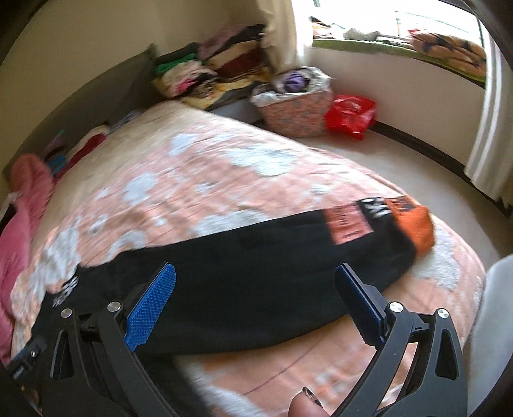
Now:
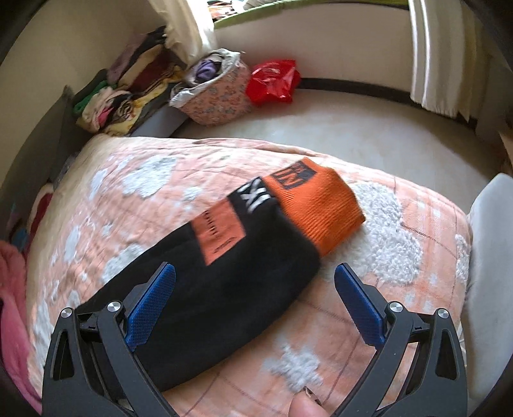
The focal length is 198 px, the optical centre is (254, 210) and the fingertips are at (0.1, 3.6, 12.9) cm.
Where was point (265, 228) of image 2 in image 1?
[386, 230]
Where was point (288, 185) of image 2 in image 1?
[400, 209]
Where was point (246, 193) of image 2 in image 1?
[370, 204]
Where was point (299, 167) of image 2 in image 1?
[403, 200]
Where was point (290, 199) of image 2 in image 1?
[401, 217]
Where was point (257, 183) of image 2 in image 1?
[380, 200]
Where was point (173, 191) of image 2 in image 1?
[300, 181]
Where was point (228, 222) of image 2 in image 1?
[356, 219]
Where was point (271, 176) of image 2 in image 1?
[388, 200]
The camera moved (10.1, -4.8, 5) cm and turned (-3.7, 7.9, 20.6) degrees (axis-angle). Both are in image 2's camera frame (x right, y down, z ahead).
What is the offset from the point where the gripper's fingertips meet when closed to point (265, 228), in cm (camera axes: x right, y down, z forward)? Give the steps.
Match in image 1: (386, 230)
Lens distortion: too large to triangulate
Depth by eye: about 13.6 cm
Right of the camera = (x - centre x) * depth / focal length = (265 - 254) * 13.6 / 198 = 0.8 cm
Down from the camera = (y - centre y) * depth / focal length = (228 - 210) * 13.6 / 198 = 1.2 cm
From the fingertips = (right, down, depth) - fingertips = (0.8, 1.2, 13.6) - (0.1, 3.6, 12.9) = (0.7, -2.4, 0.7) cm
Would closing now pinch that exact spot? no
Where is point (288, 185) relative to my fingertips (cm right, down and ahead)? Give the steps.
Match in image 1: (400, 209)
Lens distortion: too large to triangulate
Depth by eye: about 14.7 cm
Right of the camera = (x - centre x) * depth / focal length = (288 - 254) * 14.7 / 198 = 2.5 cm
Down from the camera = (y - centre y) * depth / focal length = (185 - 210) * 14.7 / 198 = -1.9 cm
From the fingertips = (right, down, depth) - fingertips = (2.5, -1.9, 14.7) - (0.1, 3.6, 12.9) = (2.4, -5.5, 1.8) cm
Would closing now pinch that exact spot? no
